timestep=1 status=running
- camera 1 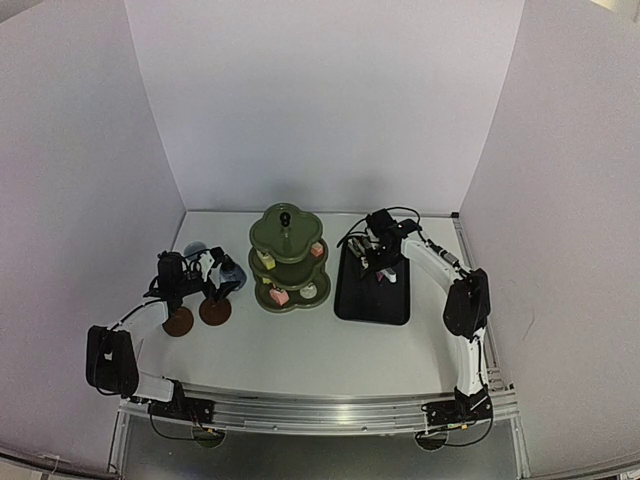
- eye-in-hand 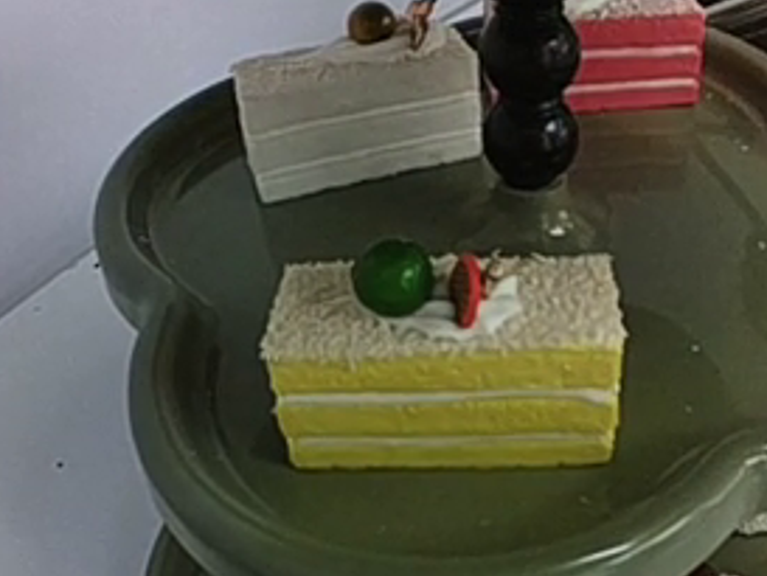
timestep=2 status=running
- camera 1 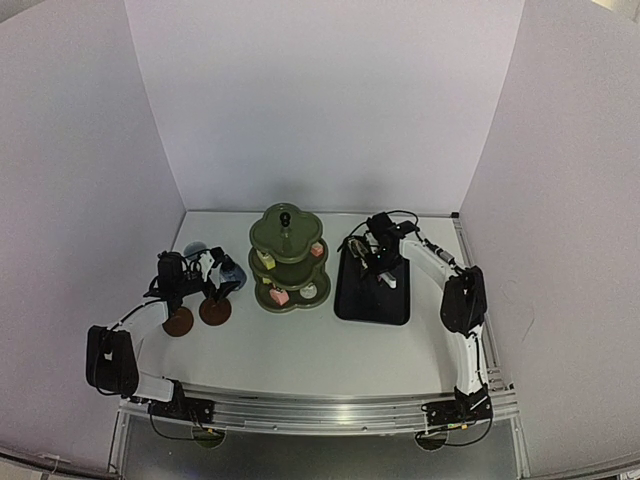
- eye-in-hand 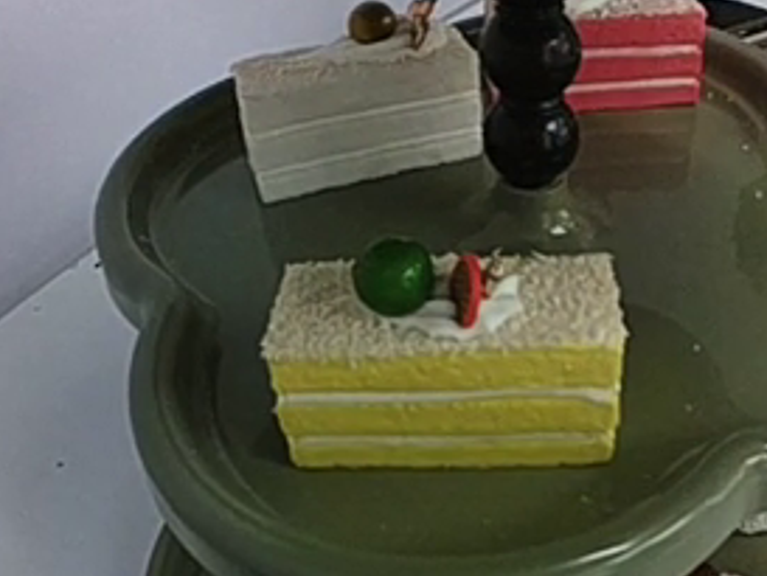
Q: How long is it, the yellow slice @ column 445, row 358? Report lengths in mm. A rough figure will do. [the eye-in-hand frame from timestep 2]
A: 65
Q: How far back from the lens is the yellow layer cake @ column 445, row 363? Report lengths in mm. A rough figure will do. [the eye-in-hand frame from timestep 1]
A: 171
